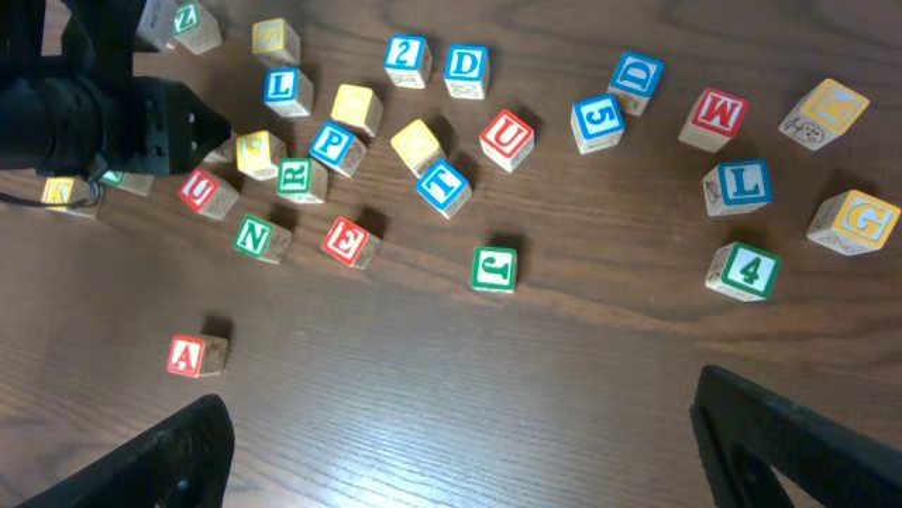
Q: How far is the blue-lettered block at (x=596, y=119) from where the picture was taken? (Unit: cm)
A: 33.0
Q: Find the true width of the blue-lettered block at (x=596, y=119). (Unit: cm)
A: 3.5
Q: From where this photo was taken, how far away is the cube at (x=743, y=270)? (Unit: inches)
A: 11.7
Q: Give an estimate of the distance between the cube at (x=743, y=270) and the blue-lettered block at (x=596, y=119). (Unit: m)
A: 0.142
